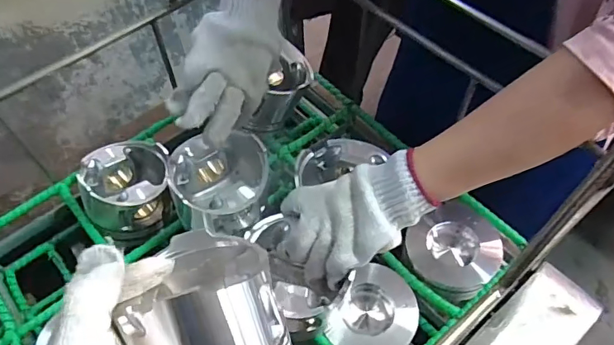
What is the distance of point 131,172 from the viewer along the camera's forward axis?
0.645 metres

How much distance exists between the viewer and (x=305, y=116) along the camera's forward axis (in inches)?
32.98

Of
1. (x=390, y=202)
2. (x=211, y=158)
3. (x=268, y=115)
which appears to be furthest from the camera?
(x=268, y=115)

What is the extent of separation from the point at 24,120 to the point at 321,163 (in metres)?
0.907

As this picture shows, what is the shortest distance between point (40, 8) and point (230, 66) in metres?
0.758

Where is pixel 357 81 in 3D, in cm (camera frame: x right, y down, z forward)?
(13.6, -24.8, 130.3)

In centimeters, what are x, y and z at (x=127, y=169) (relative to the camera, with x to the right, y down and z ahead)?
(-24.6, -0.4, 64.1)

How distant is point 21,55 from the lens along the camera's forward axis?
991 mm

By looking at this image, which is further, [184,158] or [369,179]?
[184,158]

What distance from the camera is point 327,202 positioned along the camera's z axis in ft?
1.516

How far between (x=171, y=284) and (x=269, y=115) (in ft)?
1.021

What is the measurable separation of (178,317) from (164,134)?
1.484ft

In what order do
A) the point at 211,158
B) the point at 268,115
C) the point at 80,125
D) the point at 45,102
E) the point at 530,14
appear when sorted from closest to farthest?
the point at 530,14 → the point at 211,158 → the point at 268,115 → the point at 45,102 → the point at 80,125

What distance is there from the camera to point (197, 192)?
56.5cm

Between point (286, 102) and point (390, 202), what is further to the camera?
point (286, 102)

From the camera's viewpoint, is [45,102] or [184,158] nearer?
[184,158]

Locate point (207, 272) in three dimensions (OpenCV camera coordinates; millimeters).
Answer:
(-81, 81, 374)

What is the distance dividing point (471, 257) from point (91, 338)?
0.449 meters

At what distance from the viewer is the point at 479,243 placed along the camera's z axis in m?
0.577

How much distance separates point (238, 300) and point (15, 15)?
98.2 cm

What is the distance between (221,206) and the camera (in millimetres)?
516

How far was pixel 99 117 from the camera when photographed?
131.3 cm

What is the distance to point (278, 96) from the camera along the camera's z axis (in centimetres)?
59.9
